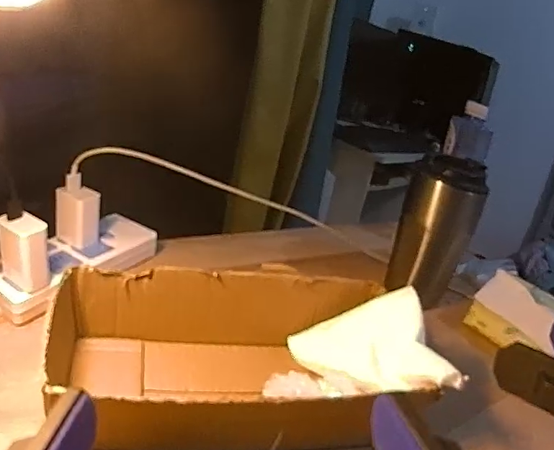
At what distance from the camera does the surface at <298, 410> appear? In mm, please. Approx. 239 mm
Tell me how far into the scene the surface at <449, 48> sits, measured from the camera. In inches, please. Approx. 65.6 in
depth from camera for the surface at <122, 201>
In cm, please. Approx. 88.1 cm
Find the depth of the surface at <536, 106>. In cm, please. Approx. 178.0 cm
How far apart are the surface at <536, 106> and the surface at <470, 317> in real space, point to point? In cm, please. Approx. 179.0 cm
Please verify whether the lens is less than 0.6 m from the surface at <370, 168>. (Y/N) N
